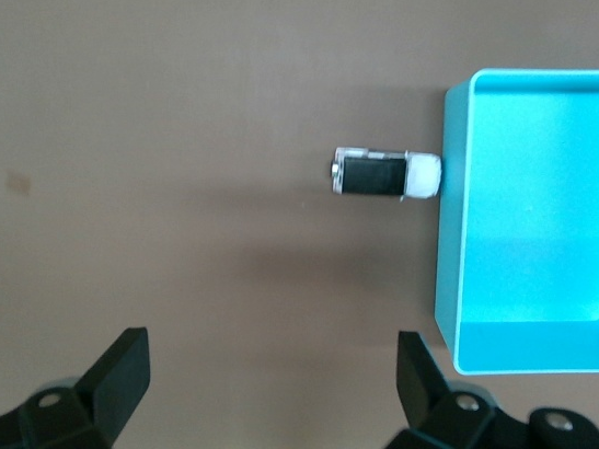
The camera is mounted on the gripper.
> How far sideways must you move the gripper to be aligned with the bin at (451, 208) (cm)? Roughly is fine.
Right: 18 cm.
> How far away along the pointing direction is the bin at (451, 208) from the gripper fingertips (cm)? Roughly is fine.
31 cm.
